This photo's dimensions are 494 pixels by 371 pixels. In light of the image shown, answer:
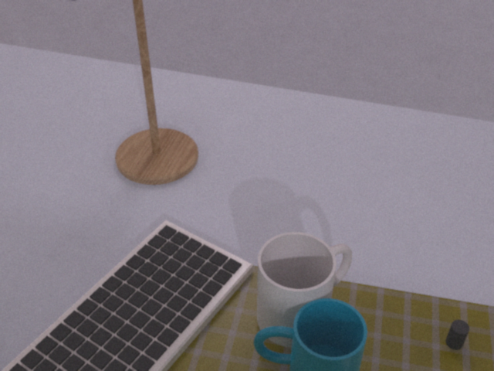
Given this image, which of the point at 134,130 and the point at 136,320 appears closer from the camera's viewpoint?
the point at 136,320

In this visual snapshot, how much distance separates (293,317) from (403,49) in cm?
258.5

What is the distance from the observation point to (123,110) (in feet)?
3.104

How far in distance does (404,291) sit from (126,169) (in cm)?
39.2

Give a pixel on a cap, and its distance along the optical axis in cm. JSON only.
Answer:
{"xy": [457, 335], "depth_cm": 60.9}

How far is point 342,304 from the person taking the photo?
57.5cm

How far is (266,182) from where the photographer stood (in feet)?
2.692

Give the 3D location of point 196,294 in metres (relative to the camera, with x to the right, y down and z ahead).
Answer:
(-0.055, 0.118, 0.657)

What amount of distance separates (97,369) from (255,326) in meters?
0.166

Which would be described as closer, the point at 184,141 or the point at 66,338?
the point at 66,338

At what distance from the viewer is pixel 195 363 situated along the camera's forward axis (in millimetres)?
613

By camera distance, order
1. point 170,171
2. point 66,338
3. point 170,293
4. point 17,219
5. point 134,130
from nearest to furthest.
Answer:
point 66,338, point 170,293, point 17,219, point 170,171, point 134,130

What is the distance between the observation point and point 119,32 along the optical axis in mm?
3080

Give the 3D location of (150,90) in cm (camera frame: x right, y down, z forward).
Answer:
(-12.3, -12.1, 77.6)

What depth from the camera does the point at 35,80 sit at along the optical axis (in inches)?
39.83

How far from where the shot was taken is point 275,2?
333.1 cm

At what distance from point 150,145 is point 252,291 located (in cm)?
28.7

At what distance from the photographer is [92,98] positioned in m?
0.972
